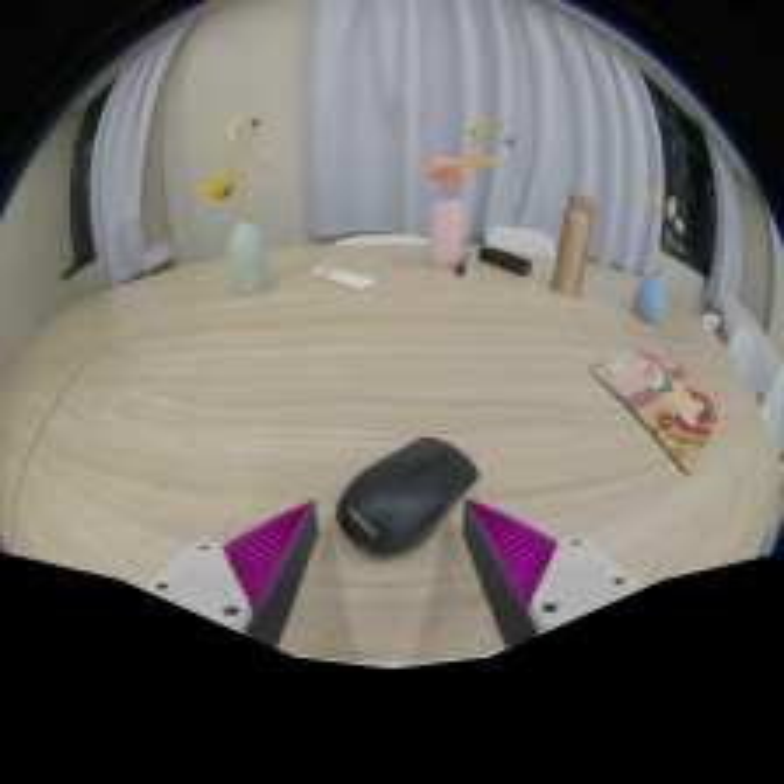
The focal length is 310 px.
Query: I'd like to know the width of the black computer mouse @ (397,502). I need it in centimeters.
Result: 5.4 cm
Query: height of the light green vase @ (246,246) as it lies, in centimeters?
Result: 12.6 cm
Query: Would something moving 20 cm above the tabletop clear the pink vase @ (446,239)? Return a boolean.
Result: true
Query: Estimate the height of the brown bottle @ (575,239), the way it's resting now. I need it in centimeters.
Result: 20.1 cm
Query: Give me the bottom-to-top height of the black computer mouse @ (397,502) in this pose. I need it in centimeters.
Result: 3.5 cm
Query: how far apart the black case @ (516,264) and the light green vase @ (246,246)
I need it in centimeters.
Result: 53.5 cm
